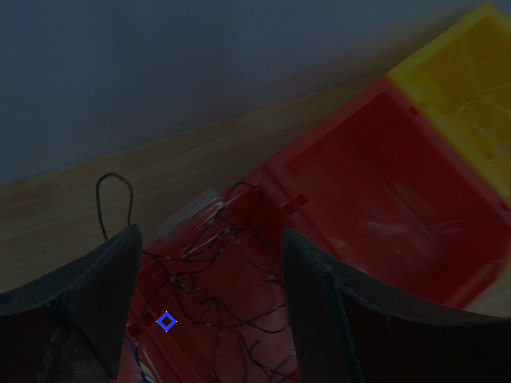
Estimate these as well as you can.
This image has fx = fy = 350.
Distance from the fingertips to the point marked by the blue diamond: 10.1 cm.
